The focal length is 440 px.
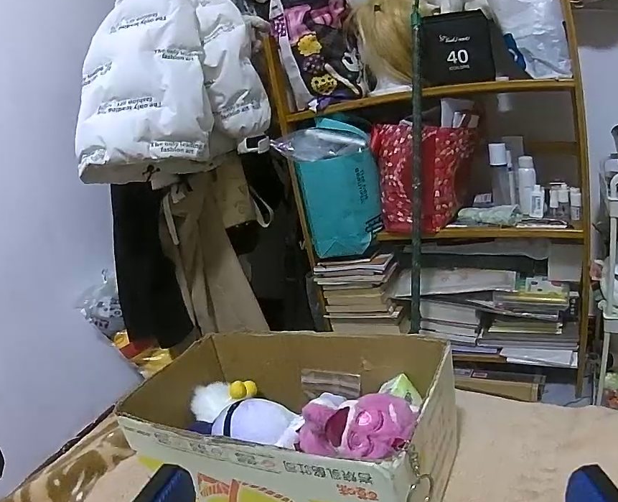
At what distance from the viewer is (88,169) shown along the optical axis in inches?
31.49

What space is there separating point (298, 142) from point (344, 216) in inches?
8.04

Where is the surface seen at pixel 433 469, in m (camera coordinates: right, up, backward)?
(0.084, -0.148, -0.268)

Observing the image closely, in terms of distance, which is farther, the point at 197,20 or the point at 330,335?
the point at 197,20

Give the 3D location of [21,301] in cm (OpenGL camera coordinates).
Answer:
(-81.6, -9.2, -105.5)

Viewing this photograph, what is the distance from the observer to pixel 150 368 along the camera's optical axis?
3.941 ft

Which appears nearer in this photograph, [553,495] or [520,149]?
[553,495]

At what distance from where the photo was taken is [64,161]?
1169mm

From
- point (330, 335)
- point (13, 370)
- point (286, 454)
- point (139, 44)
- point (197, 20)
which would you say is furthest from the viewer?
point (13, 370)

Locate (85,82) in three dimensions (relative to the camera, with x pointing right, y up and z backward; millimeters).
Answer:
(-498, 390, -845)

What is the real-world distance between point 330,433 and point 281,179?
1.104 meters

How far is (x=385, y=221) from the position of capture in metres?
1.036

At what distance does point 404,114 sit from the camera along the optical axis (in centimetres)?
96.4

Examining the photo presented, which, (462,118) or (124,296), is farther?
(124,296)

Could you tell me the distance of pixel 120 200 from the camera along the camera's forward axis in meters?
1.064

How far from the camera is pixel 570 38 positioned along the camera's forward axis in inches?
27.65

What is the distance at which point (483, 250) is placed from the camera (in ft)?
3.238

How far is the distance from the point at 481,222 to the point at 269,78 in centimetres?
61.0

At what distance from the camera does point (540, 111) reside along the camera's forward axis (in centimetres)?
100.8

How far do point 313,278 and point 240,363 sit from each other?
73.4cm

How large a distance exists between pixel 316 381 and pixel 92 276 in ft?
3.512

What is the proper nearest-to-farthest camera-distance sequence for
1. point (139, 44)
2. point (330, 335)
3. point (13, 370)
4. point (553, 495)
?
point (553, 495) < point (330, 335) < point (139, 44) < point (13, 370)

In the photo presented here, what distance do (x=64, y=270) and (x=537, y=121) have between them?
135.4cm
